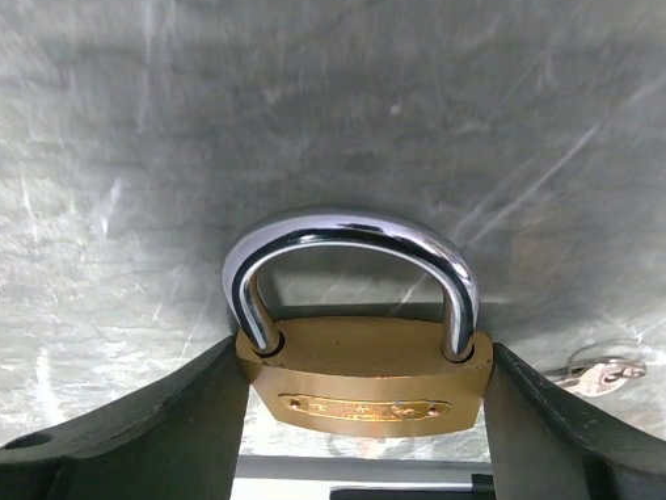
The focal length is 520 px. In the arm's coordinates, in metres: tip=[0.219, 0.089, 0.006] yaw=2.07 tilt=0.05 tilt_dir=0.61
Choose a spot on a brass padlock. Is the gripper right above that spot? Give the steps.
Brass padlock: at (362, 393)
Spot straight below the gripper: (371, 349)
Offset right in the image ~ -0.001 m
Offset up in the image ~ 0.009 m (measured in the arm's xy plane; from this camera angle, the point appears below the landing spot)
Image right, in the arm's axes = (cos(yaw), sin(yaw)) = (cos(2.07), sin(2.07)) = (-0.479, 0.878)
Image up, in the arm's axes = (-sin(yaw), cos(yaw)) = (-0.878, -0.479)
Move = offset right * image right + offset up * image up = -0.001 * (-0.479, 0.878) + 0.009 * (-0.878, -0.479) = (-0.007, -0.005) m
Goal = tip + move = (0.219, 0.089) + (-0.007, -0.005) = (0.212, 0.084) m
Length of the move = sqrt((-0.007)**2 + (-0.005)**2) = 0.009 m
Lined up (within 0.02 m)? 0.009 < 0.02, so yes
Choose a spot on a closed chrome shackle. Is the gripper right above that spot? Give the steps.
Closed chrome shackle: at (352, 232)
Spot straight below the gripper: (371, 349)
Offset right in the image ~ -0.001 m
Offset up in the image ~ 0.054 m
Image right, in the arm's axes = (cos(yaw), sin(yaw)) = (cos(2.07), sin(2.07)) = (-0.479, 0.878)
Image up, in the arm's axes = (-sin(yaw), cos(yaw)) = (-0.878, -0.479)
Move = offset right * image right + offset up * image up = -0.001 * (-0.479, 0.878) + 0.054 * (-0.878, -0.479) = (-0.047, -0.027) m
Goal = tip + move = (0.219, 0.089) + (-0.047, -0.027) = (0.172, 0.062) m
Length of the move = sqrt((-0.047)**2 + (-0.027)**2) = 0.054 m
Lined up (within 0.02 m)? 0.054 >= 0.02, so no
